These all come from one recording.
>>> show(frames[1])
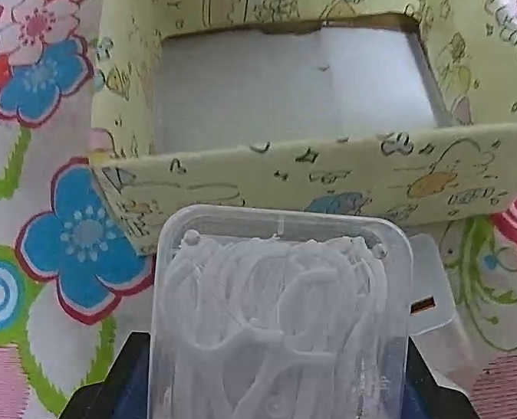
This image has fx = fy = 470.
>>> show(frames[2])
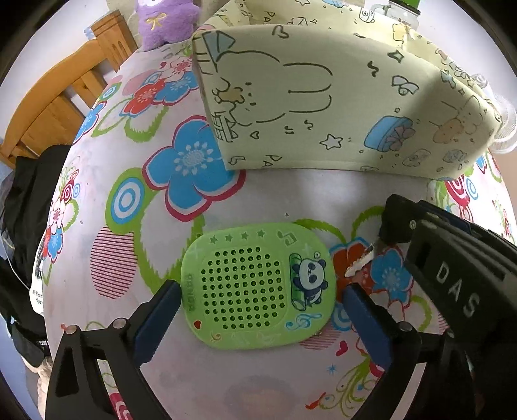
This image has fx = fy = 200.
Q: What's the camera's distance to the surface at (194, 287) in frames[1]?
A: Approximately 10.1 centimetres.
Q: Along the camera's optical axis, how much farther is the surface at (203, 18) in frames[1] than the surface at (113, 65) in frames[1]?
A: Approximately 9.5 centimetres.
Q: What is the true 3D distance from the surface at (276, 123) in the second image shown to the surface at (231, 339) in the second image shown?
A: Approximately 11.6 centimetres.
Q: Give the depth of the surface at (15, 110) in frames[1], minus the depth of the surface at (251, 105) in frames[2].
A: 20.8 centimetres.
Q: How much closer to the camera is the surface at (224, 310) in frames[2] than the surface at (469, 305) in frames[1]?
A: 13.6 centimetres.
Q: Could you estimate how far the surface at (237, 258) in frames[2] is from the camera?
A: Approximately 11.1 centimetres.
